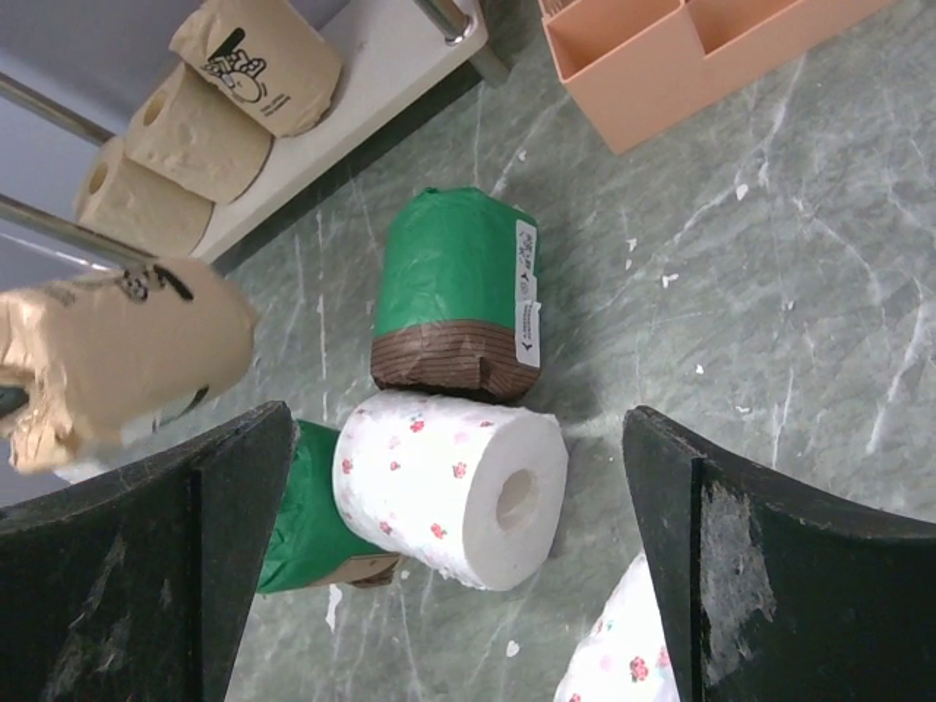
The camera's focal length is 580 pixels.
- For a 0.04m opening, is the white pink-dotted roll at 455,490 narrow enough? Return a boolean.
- False
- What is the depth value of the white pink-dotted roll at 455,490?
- 31.0cm.
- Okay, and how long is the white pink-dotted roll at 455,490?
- 15.0cm.
